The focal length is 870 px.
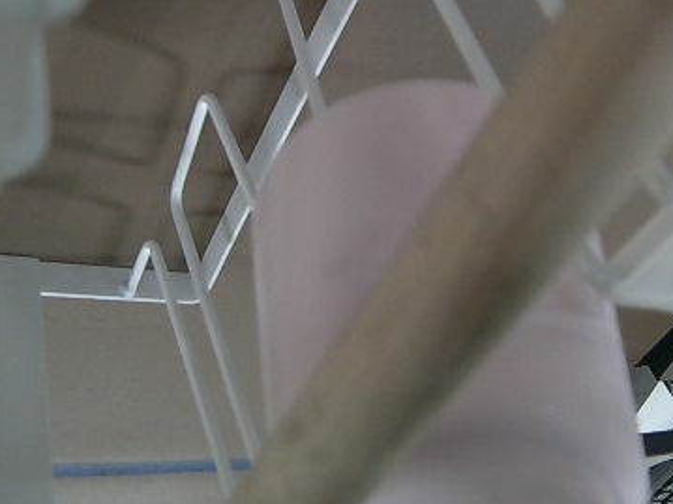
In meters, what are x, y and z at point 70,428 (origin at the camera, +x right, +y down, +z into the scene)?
(-0.112, 0.074, 0.384)

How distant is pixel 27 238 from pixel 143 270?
1.65 inches

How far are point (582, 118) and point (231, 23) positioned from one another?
203 mm

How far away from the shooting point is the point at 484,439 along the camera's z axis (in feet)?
0.383

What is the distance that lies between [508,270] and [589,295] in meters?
0.058

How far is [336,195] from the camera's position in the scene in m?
0.138

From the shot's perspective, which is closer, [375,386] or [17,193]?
[375,386]

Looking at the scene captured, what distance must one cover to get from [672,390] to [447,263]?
2.056 feet

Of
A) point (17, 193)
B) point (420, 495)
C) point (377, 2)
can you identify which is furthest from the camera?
point (17, 193)

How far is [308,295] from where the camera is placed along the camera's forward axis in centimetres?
13.5

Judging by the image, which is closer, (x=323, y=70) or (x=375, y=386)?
(x=375, y=386)

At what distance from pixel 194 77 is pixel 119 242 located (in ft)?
0.242

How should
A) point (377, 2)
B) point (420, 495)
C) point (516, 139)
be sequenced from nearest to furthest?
point (516, 139) → point (420, 495) → point (377, 2)

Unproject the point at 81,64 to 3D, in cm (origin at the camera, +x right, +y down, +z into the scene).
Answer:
(-7.2, -5.4, 25.1)

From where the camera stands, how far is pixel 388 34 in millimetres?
270

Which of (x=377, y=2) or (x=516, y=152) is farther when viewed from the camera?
(x=377, y=2)

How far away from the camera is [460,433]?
4.60 inches

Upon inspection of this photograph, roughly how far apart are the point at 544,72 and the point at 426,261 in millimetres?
21

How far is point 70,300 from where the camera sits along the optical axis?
32.2 cm

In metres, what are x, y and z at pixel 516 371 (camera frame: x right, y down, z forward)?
(0.025, 0.017, 0.120)

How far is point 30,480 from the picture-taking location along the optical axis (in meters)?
0.249

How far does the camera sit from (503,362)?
0.120 meters

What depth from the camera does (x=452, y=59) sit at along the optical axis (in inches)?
11.20
